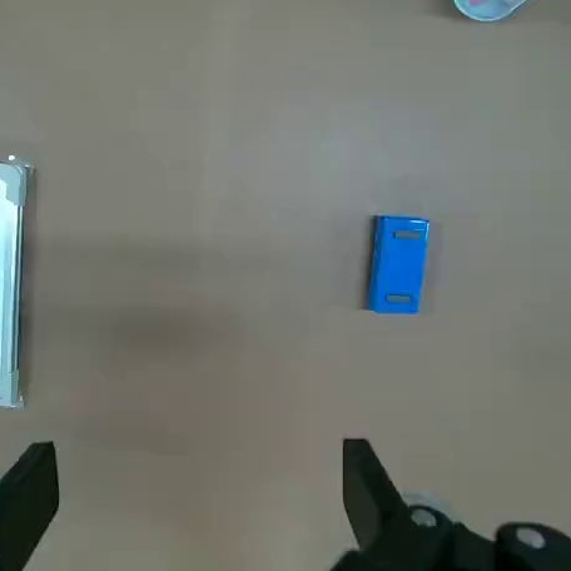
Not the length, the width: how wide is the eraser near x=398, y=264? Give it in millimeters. Approx. 58 millimeters
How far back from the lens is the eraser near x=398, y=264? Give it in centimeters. Approx. 53.6 centimeters
